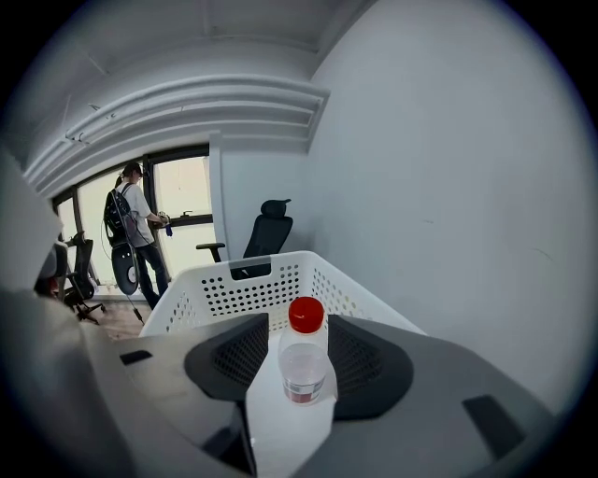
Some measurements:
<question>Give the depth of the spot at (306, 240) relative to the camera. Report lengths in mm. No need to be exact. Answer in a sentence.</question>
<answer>From the viewpoint of this photo, the spot at (306, 240) is 1626 mm away.</answer>
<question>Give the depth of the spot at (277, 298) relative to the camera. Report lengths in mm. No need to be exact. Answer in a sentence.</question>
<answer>From the viewpoint of this photo, the spot at (277, 298) is 293 mm away.</answer>
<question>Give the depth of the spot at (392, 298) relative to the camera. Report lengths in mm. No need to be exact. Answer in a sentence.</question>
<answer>From the viewpoint of this photo, the spot at (392, 298) is 618 mm away.</answer>
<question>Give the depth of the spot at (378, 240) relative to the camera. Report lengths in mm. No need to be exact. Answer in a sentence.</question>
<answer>From the viewpoint of this photo, the spot at (378, 240) is 695 mm away.</answer>
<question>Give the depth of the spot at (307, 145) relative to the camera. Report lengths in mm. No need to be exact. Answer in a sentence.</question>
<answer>From the viewpoint of this photo, the spot at (307, 145) is 1335 mm away.</answer>
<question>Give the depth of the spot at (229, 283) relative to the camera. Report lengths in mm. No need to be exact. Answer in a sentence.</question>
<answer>From the viewpoint of this photo, the spot at (229, 283) is 249 mm away.</answer>
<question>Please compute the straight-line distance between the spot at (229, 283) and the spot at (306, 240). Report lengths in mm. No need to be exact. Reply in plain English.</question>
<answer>Straight-line distance, the spot at (229, 283) to the spot at (306, 240): 1404 mm.</answer>
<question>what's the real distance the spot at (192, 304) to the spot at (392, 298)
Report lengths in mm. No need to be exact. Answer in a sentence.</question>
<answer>distance from the spot at (192, 304) to the spot at (392, 298) is roughly 811 mm</answer>
